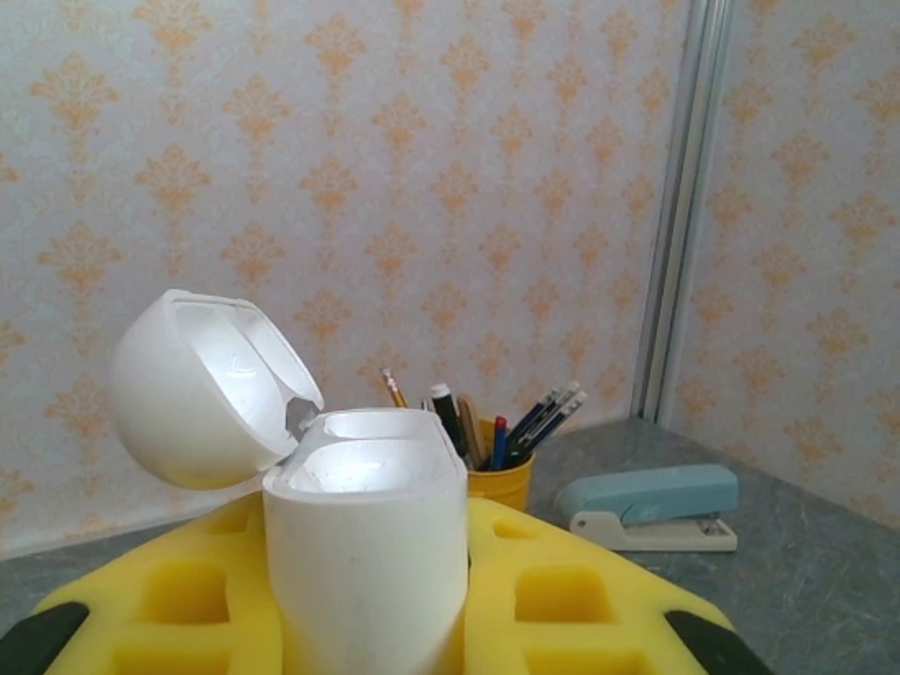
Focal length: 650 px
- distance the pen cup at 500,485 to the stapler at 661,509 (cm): 20
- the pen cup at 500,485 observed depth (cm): 42
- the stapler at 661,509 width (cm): 7
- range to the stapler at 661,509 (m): 0.54
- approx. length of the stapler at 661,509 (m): 0.15
